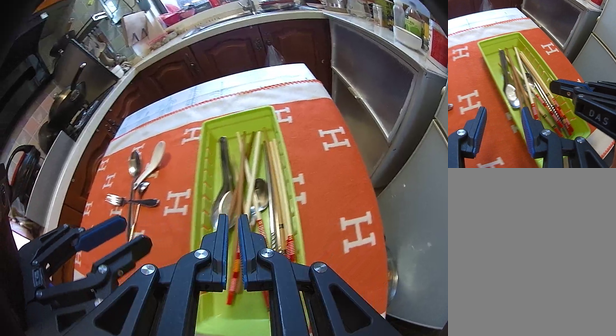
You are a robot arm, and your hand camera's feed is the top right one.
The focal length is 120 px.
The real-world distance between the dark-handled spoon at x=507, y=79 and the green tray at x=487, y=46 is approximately 103mm.
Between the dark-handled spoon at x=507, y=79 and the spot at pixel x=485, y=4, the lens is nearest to the dark-handled spoon at x=507, y=79.
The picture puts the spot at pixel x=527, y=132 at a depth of 93mm.
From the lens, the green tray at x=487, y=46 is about 274mm away.
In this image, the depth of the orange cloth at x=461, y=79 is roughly 240mm.
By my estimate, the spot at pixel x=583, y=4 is 479mm from the camera.
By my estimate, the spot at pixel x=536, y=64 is 289mm from the camera.
